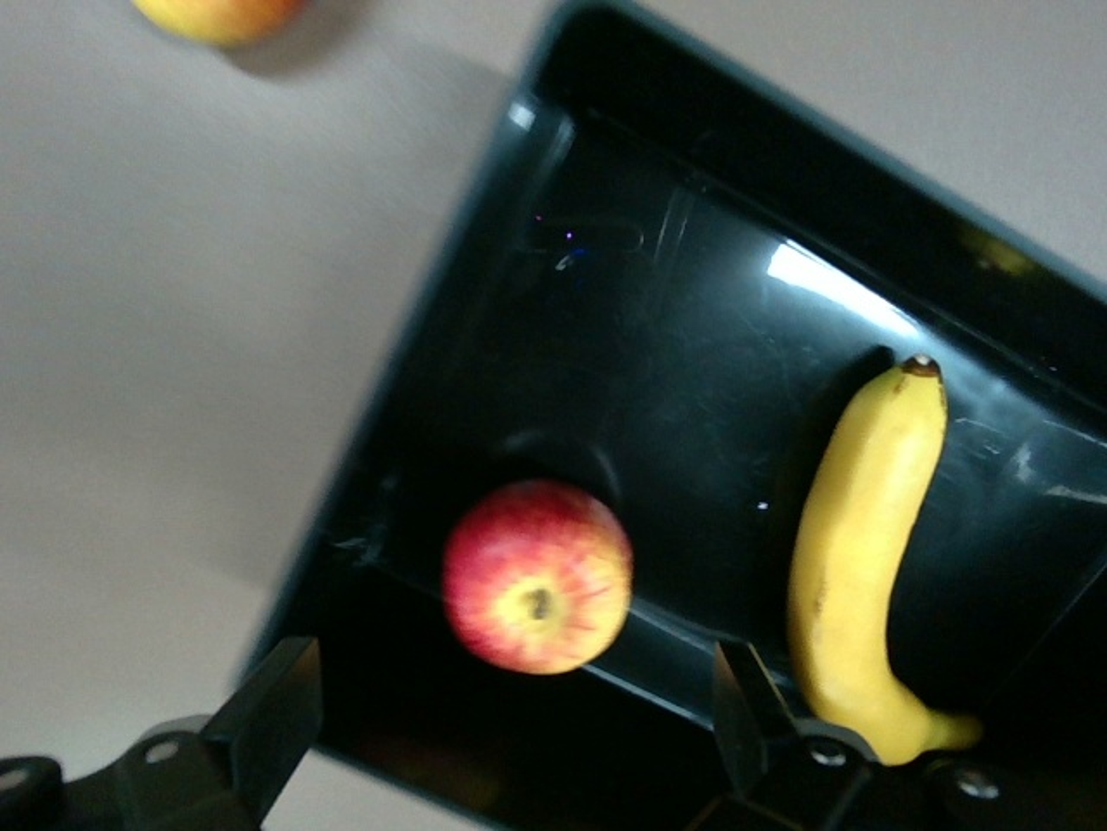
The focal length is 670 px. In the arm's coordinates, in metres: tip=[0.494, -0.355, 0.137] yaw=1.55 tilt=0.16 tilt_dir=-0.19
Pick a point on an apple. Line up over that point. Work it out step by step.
Apple: at (538, 577)
Where the gripper would land: (535, 546)
Error right in the image ≈ 0.001 m
Error up in the image ≈ -0.011 m
Image right, in the arm's axes = (cos(yaw), sin(yaw)) = (cos(1.55), sin(1.55)) = (0.021, 1.000)
Image up, in the arm's axes = (-sin(yaw), cos(yaw)) = (-1.000, 0.021)
Move = error right × image right + error up × image up = 0.001 × (0.021, 1.000) + (-0.011) × (-1.000, 0.021) = (0.011, 0.001) m
Goal = tip + move = (0.494, -0.355) + (0.011, 0.001) = (0.505, -0.354) m
Length of the move = √(0.011² + 0.001²) = 0.011 m
Lined up to begin with (within 0.02 m)? 0.011 < 0.02, so yes
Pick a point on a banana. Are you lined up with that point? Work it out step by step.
Banana: at (862, 539)
Where the gripper would land: (535, 546)
Error right in the image ≈ 0.125 m
Error up in the image ≈ -0.008 m
Image right, in the arm's axes = (cos(yaw), sin(yaw)) = (cos(1.55), sin(1.55)) = (0.021, 1.000)
Image up, in the arm's axes = (-sin(yaw), cos(yaw)) = (-1.000, 0.021)
Move = error right × image right + error up × image up = 0.125 × (0.021, 1.000) + (-0.008) × (-1.000, 0.021) = (0.011, 0.125) m
Goal = tip + move = (0.494, -0.355) + (0.011, 0.125) = (0.505, -0.230) m
Length of the move = √(0.011² + 0.125²) = 0.125 m
Lined up (within 0.02 m)? 0.125 ≥ 0.02, so no
